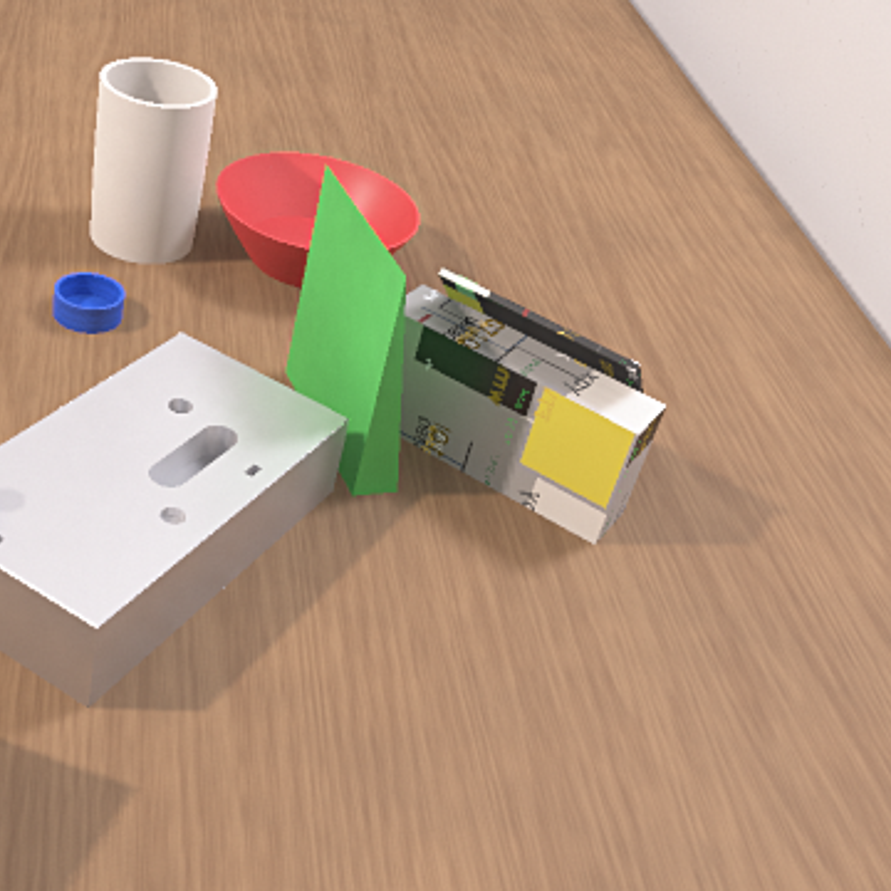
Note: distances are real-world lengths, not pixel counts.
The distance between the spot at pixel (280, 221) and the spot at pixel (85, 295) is 149 mm.
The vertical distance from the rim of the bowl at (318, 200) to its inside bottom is 32 mm.
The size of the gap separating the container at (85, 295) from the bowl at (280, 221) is 77 mm.
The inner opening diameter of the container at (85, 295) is 32 mm.
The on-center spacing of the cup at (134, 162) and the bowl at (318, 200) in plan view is 97 mm.
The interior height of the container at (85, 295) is 13 mm.
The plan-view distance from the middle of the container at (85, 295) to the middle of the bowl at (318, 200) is 150 mm.
